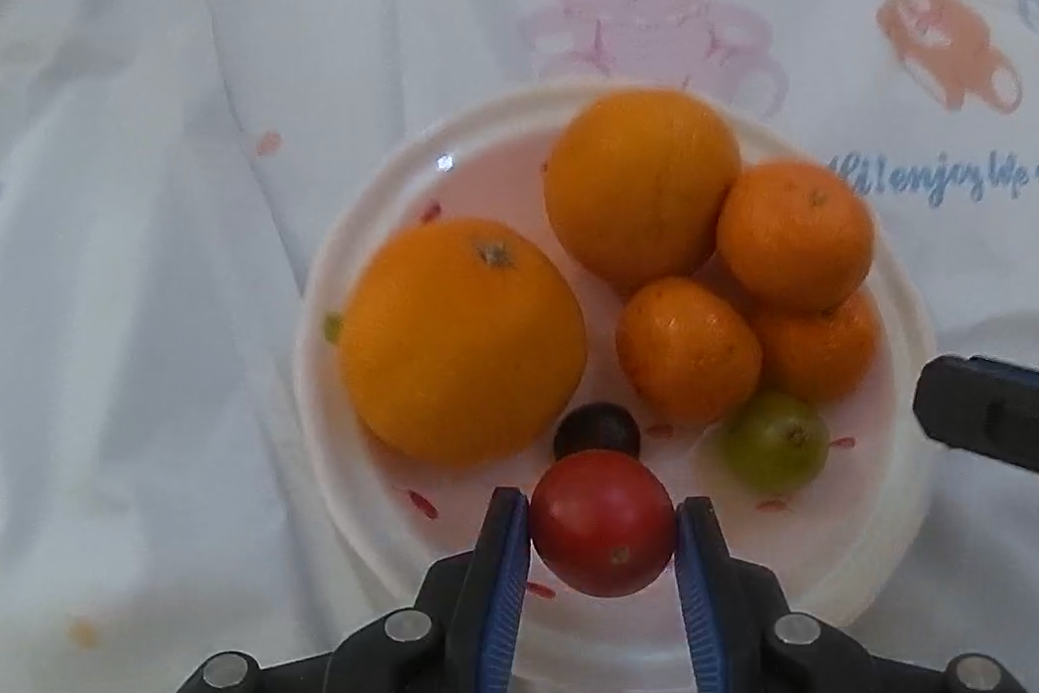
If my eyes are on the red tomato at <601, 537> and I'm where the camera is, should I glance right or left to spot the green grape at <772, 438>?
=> right
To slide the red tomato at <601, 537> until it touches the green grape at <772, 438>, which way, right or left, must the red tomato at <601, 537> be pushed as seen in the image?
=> right
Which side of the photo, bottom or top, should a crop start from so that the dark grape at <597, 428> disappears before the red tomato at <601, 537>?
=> top
